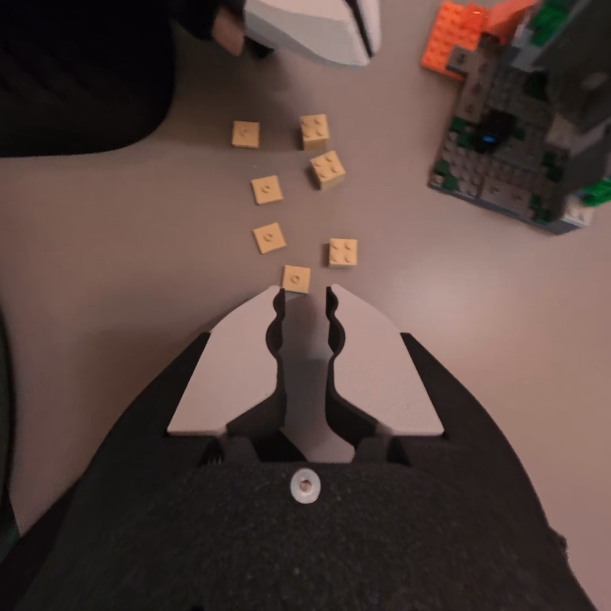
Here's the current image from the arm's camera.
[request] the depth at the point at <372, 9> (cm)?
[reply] 10.8 cm
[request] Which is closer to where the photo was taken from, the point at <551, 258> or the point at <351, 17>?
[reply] the point at <351, 17>
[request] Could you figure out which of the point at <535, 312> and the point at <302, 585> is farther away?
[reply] the point at <535, 312>
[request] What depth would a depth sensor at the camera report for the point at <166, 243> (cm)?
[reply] 16.3 cm
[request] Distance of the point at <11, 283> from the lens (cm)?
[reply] 15.7 cm
